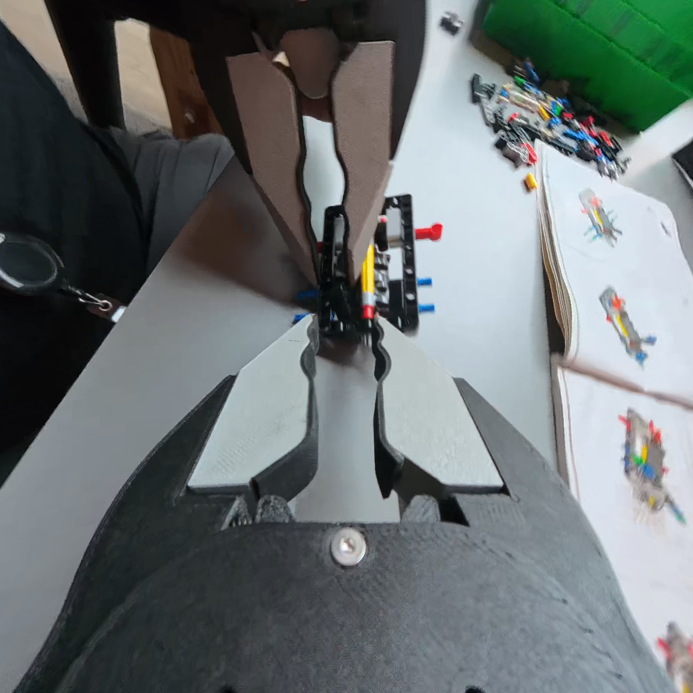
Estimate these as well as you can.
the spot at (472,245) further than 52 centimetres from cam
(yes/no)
No.
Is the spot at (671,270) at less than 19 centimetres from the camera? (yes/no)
No.
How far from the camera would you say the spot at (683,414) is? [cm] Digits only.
23.5
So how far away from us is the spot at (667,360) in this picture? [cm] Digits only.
24.6
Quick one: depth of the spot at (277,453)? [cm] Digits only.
6.9
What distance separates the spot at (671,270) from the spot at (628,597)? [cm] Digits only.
31.7
